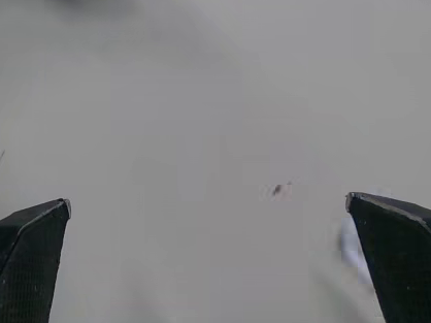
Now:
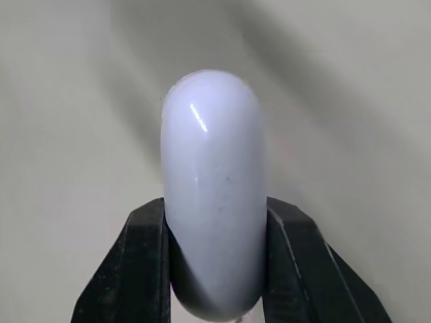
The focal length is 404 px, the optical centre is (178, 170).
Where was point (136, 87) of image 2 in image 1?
[164, 38]
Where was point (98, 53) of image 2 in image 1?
[131, 18]
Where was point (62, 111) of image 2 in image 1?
[98, 53]
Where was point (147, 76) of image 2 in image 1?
[174, 33]
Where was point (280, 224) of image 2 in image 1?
on the gripper
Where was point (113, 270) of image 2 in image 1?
on the gripper
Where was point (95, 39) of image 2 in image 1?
[128, 10]
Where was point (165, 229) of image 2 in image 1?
on the gripper
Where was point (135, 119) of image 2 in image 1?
[164, 58]
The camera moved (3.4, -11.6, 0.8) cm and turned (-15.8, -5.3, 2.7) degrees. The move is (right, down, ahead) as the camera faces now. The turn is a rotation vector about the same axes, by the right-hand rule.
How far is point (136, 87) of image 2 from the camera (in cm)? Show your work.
Match in image 1: (164, 38)
Lens distortion: small
Without the rotation = (164, 38) rotated by (15.8, 5.3, -2.7) degrees = (192, -101)
Shift in y = -101 - 87 = -188 px
Pixels from centre = -101 - 170 = -271 px
Depth = (focal length * move down - pixels from centre * move ahead) / shift = (404 * (-11.6) - (-271) * 0.8) / (-188) = (-4686.4 - (-216.8)) / (-188) = -4469.6 / (-188) = 23.8 cm
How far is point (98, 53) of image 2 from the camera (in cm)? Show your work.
Match in image 1: (131, 18)
Lens distortion: small
Without the rotation = (131, 18) rotated by (15.8, 5.3, -2.7) degrees = (153, -124)
Shift in y = -124 - 53 = -177 px
Pixels from centre = -124 - 170 = -294 px
Depth = (focal length * move down - pixels from centre * move ahead) / shift = (404 * (-11.6) - (-294) * 0.8) / (-177) = (-4686.4 - (-235.2)) / (-177) = -4451.2 / (-177) = 25.1 cm
